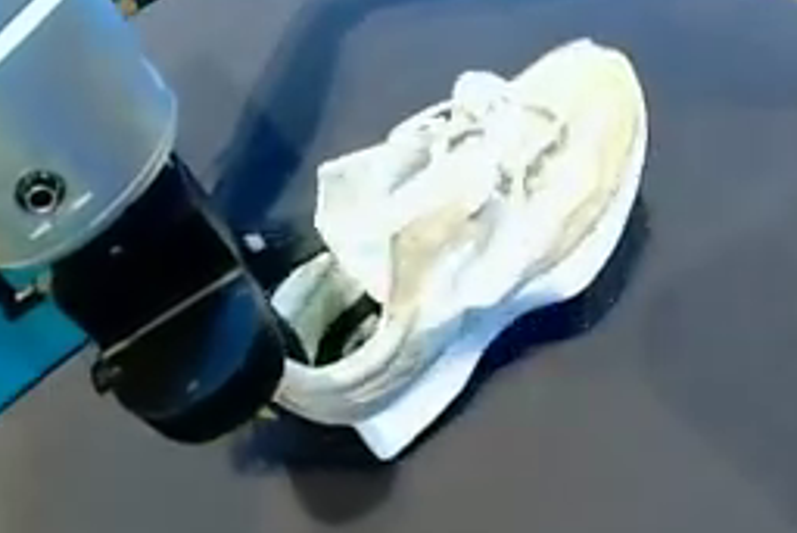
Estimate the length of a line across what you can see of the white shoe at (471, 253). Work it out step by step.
Physical size ≈ 12.2 cm
Edges: (380, 148), (523, 313)
Size in pixels = sqrt((523 - 380)^2 + (313 - 148)^2) = 218 px
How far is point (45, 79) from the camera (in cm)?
16.3
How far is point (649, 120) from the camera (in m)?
0.457
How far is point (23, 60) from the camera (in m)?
0.155
